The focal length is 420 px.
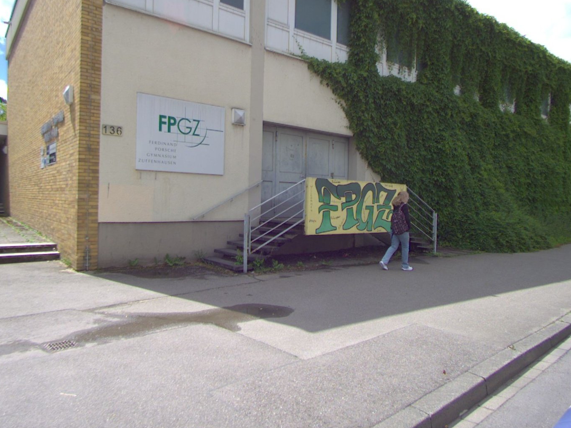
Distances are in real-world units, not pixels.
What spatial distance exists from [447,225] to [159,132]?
10.1m

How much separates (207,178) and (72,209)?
9.13ft

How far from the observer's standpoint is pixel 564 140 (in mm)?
20572

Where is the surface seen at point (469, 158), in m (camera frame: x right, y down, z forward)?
(6.29, -1.85, 14.99)

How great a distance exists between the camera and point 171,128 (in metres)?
8.26

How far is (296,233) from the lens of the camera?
29.9 ft

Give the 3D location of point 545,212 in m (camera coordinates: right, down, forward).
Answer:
(11.03, -0.09, 18.95)

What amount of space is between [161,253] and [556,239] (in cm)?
1571

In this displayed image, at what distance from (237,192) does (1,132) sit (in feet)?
46.3

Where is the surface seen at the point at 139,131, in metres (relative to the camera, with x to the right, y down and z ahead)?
(-2.86, -1.55, 7.87)

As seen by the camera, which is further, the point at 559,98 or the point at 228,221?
the point at 559,98

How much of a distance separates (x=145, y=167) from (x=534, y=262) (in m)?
10.0

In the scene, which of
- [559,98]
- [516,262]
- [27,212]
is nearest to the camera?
[516,262]

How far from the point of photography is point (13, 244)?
8.08 meters

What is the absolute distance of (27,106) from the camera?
488 inches

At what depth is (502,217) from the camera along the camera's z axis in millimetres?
14565

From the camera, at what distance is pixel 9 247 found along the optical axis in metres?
8.08

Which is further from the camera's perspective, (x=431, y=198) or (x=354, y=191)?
(x=431, y=198)

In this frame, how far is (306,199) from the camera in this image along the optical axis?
865cm

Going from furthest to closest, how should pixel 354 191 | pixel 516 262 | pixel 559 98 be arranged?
1. pixel 559 98
2. pixel 516 262
3. pixel 354 191

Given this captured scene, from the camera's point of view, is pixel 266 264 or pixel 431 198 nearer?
pixel 266 264

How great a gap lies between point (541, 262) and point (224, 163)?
8.68 metres

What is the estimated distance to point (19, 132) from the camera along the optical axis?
45.7ft
